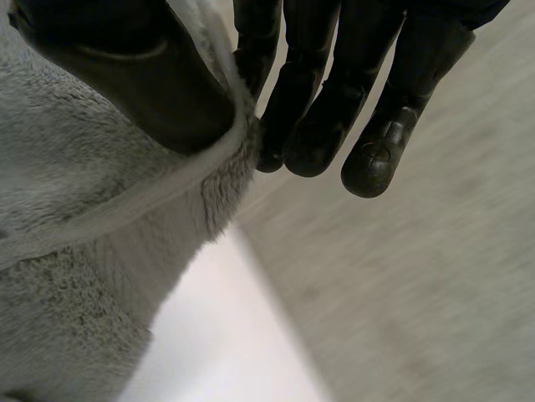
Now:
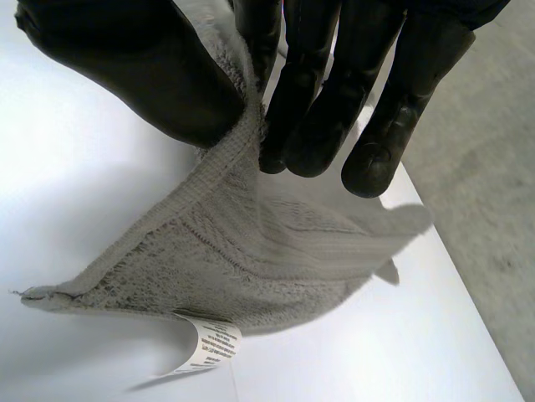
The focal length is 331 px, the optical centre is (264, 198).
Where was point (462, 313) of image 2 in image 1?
[275, 352]
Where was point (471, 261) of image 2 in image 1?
[284, 296]
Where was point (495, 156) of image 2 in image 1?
[291, 196]
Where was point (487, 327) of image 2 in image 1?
[302, 357]
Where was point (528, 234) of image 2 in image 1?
[322, 264]
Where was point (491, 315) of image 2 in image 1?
[304, 344]
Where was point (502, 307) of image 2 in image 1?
[311, 335]
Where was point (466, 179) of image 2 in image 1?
[271, 219]
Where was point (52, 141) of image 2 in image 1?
out of view
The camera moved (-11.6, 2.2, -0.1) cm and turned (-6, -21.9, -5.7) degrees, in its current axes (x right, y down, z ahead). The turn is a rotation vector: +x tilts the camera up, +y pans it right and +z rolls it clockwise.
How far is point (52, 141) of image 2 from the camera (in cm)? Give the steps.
In image 1: out of view, so can't triangulate
Estimated depth ≈ 25.2 cm
